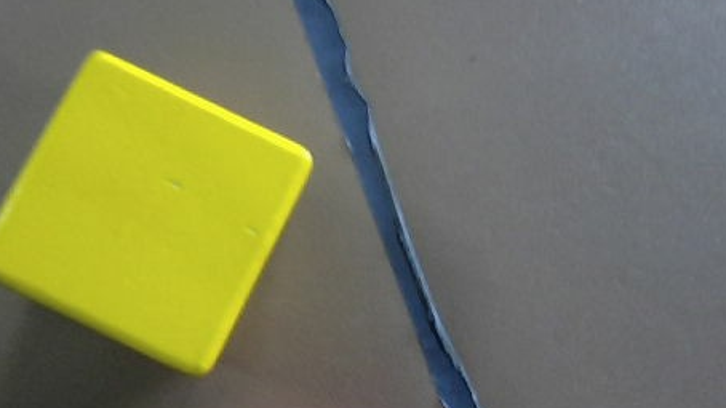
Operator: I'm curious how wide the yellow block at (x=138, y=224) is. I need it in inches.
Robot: Roughly 1.9 inches.
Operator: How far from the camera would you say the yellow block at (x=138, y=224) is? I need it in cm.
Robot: Roughly 14.2 centimeters.
